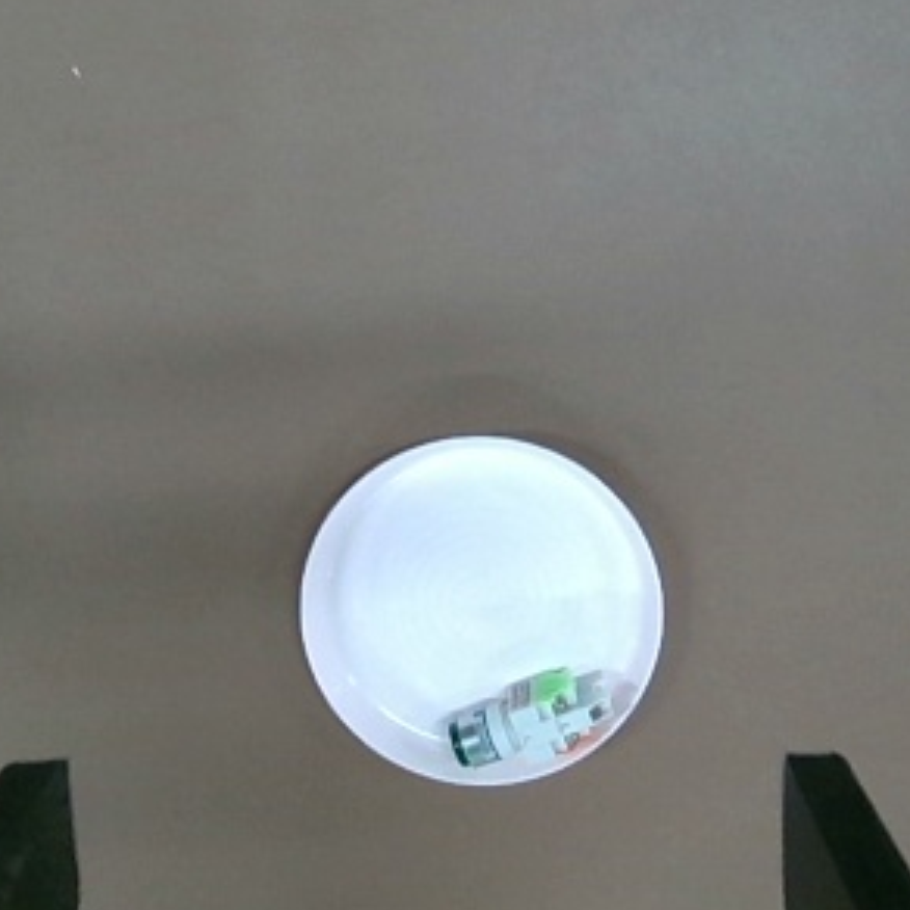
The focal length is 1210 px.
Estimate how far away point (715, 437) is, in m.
0.611
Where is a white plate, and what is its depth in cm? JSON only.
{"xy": [409, 615], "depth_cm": 62.0}
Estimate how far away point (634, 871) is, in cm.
64.3
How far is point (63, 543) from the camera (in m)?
0.630
